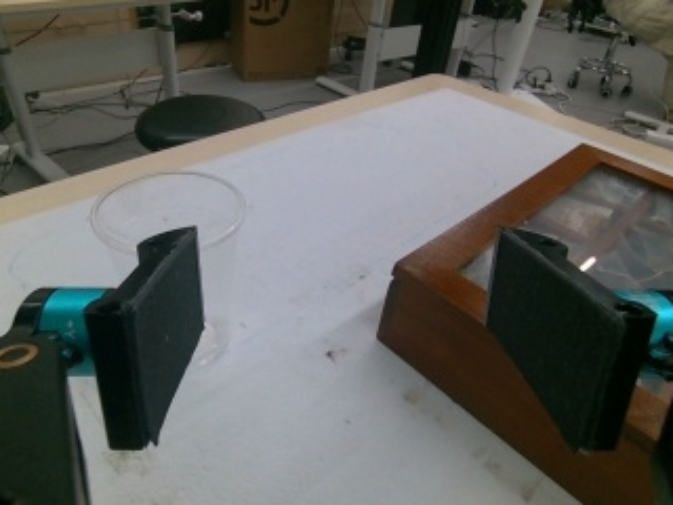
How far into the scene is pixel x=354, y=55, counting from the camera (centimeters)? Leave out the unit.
306.3
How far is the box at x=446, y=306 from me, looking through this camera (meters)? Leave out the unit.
0.235
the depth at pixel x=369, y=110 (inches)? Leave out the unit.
23.1
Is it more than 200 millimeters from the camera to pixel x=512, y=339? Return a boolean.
false
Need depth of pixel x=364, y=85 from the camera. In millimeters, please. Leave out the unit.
2436
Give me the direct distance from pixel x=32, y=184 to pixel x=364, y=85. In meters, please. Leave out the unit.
1.651
